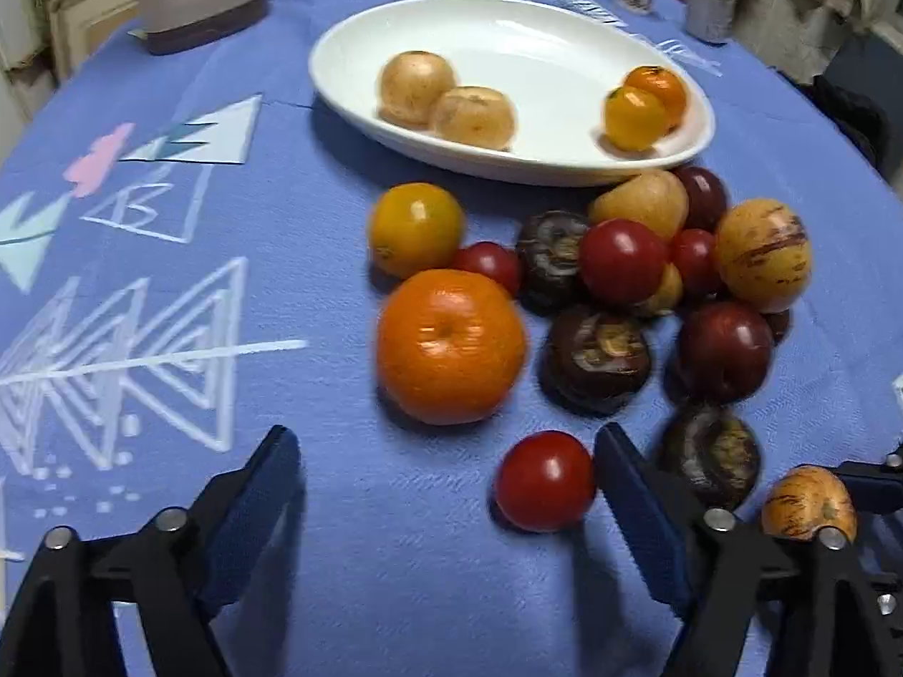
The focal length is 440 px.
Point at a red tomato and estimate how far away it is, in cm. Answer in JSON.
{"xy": [546, 486], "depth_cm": 10.9}
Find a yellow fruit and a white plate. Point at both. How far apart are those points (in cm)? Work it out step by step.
Yellow fruit: pixel (415, 220), depth ≈ 15.4 cm
White plate: pixel (551, 59), depth ≈ 30.0 cm
Difference across the image ≈ 19.1 cm
Depth difference = 30.0 - 15.4 = 14.6 cm
Straight-line distance = sqrt(difference across the image^2 + depth difference^2) = sqrt(19.1^2 + 14.6^2) = 24.0 cm
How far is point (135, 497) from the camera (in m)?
0.119
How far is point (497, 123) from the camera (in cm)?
19.2
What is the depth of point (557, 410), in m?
0.148
